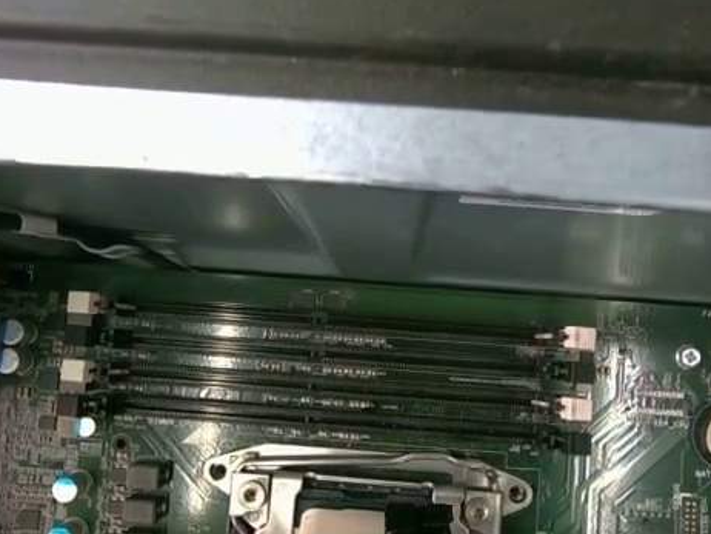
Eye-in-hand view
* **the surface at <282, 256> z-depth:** 17.6 cm.
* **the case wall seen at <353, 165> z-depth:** 4.8 cm.
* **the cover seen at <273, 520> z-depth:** 18.2 cm.
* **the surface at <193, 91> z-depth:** 4.9 cm.
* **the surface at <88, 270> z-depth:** 20.1 cm.
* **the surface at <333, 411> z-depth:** 18.9 cm.
